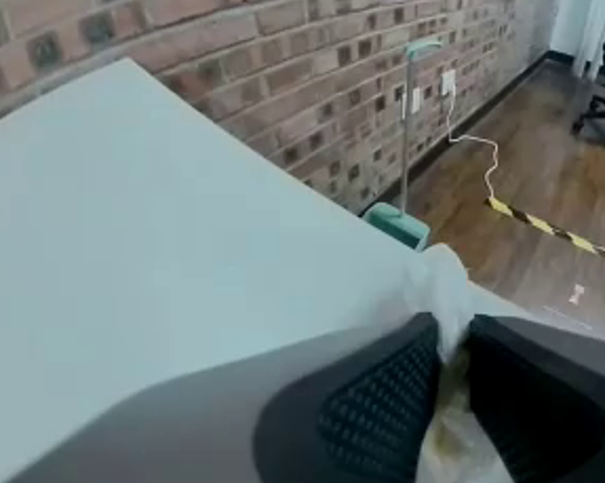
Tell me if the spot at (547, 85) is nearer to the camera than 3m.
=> Yes.
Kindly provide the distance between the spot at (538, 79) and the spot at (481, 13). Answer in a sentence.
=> The real-world distance between the spot at (538, 79) and the spot at (481, 13) is approximately 1.23m.
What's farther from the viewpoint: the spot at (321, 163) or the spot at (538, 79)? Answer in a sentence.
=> Of the spot at (321, 163) and the spot at (538, 79), the more remote from the camera is the spot at (538, 79).
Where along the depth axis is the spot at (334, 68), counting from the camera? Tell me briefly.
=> From the lens, the spot at (334, 68) is about 0.68m away.
